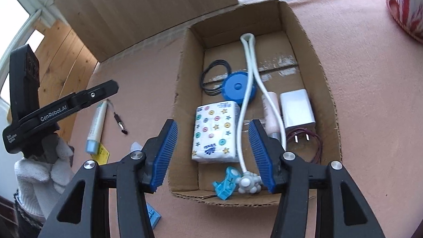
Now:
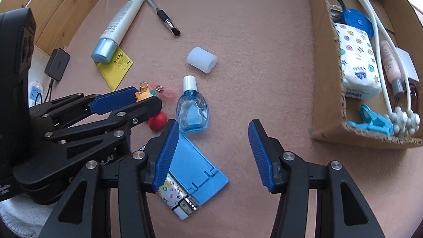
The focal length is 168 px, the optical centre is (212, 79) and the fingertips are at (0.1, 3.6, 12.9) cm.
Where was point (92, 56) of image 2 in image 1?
[86, 151]
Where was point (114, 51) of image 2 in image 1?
[97, 147]
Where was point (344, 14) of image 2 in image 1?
[225, 82]
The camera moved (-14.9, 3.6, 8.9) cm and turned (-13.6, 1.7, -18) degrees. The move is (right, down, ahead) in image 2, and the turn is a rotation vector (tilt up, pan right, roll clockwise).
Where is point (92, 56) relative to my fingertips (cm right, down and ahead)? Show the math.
Match in image 1: (86, 151)
Lens distortion: too large to triangulate
Depth ≈ 20.8 cm
Right of the camera ≈ -18.4 cm
Down from the camera ≈ -3.6 cm
Offset = (right, down, depth) − fingertips = (-18.4, -3.6, 20.8) − (0.1, 3.6, 12.9) = (-18.5, -7.2, 7.9) cm
Between the fingers? no
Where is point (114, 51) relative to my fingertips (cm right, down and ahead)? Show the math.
Match in image 1: (97, 147)
Lens distortion: too large to triangulate
Depth ≈ 21.6 cm
Right of the camera ≈ -14.6 cm
Down from the camera ≈ -4.2 cm
Offset = (right, down, depth) − fingertips = (-14.6, -4.2, 21.6) − (0.1, 3.6, 12.9) = (-14.7, -7.8, 8.7) cm
Between the fingers? no
